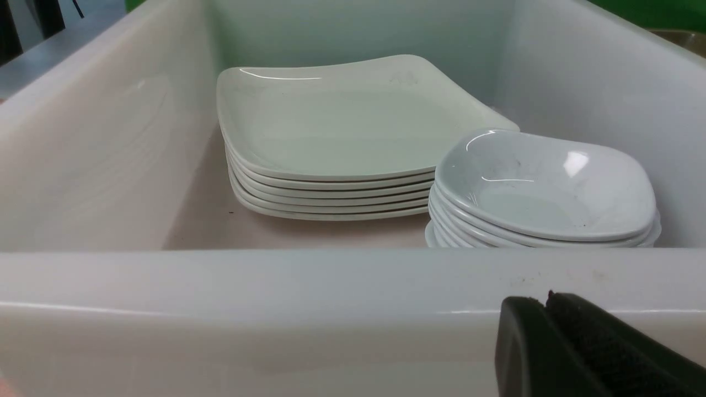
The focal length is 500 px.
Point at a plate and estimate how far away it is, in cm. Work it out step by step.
Pixel: (312, 119)
Endpoints: (222, 130), (491, 109)
Apparent span = √((491 − 222)² + (130 − 109)²) = 270 px
Physical span ≈ 23.4 cm
Distance = focal length × physical span ÷ apparent span = 500 × 23.4 ÷ 270 = 43.3 cm
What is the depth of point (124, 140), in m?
0.316
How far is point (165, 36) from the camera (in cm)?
38.6
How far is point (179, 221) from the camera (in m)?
0.406
